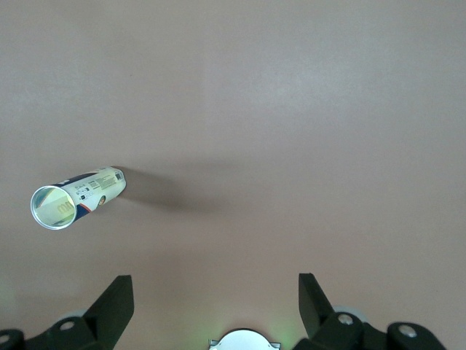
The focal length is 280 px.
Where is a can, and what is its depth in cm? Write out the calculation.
Location: (60, 203)
Endpoints: (72, 178), (84, 215)
Apparent span = √((84 − 72)² + (215 − 178)²) = 39 px
True span ≈ 6.9 cm
Depth = focal length × true span / apparent span = 280 × 6.9 / 39 = 49.5 cm
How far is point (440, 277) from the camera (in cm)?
65.8
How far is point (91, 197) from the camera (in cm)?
50.1
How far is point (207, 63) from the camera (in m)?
0.592
